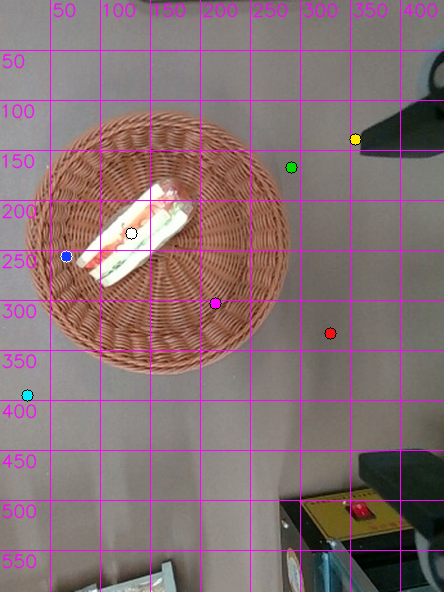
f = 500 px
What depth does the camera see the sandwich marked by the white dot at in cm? 50.4
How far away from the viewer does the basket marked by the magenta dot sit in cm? 61.6
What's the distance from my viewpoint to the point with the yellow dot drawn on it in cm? 64.6
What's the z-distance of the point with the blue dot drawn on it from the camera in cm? 56.8
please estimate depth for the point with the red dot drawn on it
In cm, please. 66.8
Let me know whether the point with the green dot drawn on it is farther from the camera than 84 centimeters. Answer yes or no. no
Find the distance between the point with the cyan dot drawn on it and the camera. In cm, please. 59.4
